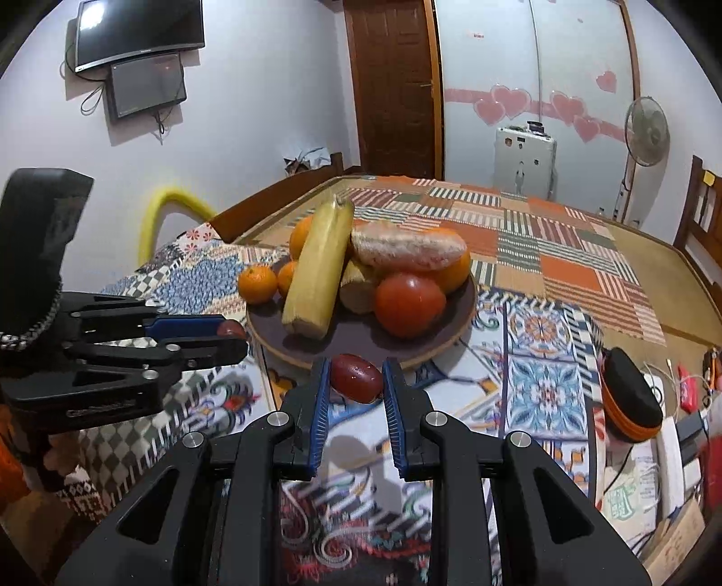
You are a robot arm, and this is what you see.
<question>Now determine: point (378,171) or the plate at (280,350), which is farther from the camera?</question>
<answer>Point (378,171) is further.</answer>
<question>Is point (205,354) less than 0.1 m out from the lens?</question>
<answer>No</answer>
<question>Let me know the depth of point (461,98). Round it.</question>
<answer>147 cm from the camera.</answer>
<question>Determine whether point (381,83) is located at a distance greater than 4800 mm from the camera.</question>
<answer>No</answer>
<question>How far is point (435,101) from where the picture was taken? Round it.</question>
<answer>It's about 153 cm away.</answer>
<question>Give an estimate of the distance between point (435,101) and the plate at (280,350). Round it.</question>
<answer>Somewhere around 205 cm.</answer>
